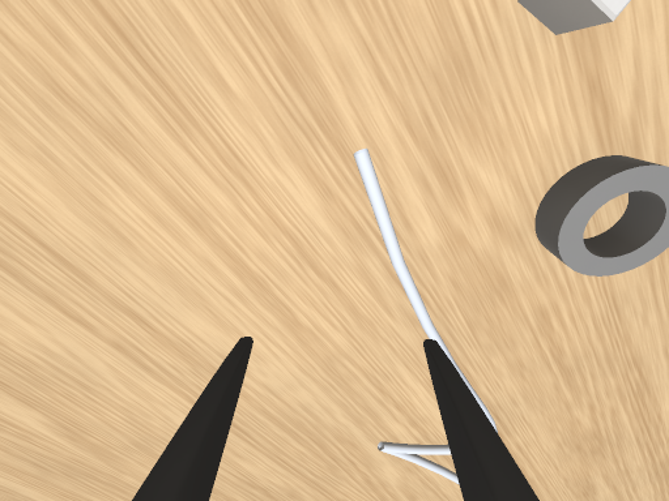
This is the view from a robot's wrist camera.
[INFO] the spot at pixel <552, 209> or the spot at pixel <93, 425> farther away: The spot at pixel <93, 425>
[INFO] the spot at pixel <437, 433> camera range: 24 cm
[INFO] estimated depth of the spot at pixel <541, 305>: 18 cm
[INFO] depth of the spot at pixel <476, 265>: 16 cm
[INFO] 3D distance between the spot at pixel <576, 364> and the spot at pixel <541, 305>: 6 cm
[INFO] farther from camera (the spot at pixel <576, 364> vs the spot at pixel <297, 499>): The spot at pixel <297, 499>
